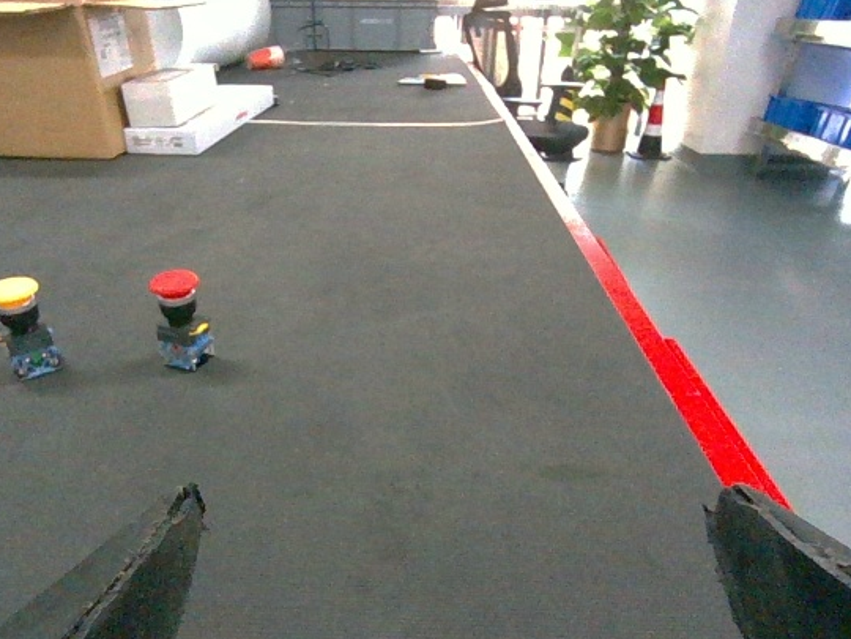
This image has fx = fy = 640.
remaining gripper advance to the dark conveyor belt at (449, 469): 10 in.
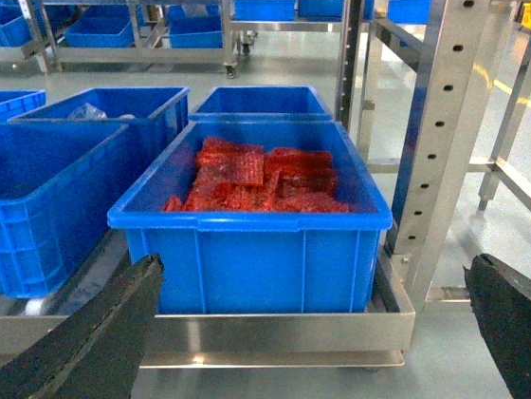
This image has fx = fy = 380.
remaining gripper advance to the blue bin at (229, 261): 11 in.
